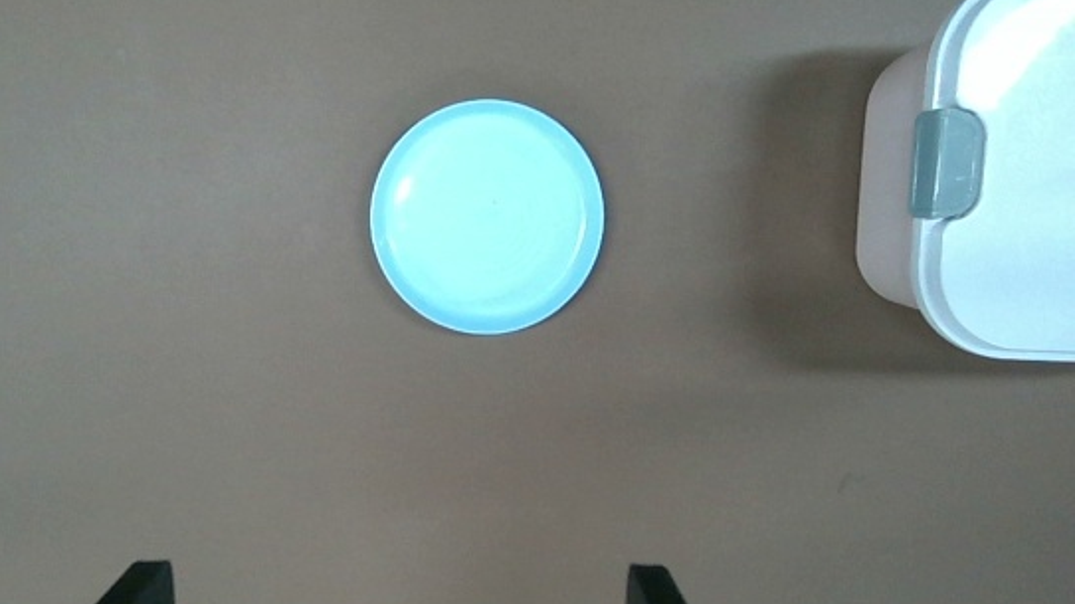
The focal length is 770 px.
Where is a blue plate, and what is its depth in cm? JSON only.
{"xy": [488, 201], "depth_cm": 62.0}
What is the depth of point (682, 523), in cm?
65.3
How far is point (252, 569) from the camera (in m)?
0.674
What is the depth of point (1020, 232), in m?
0.463
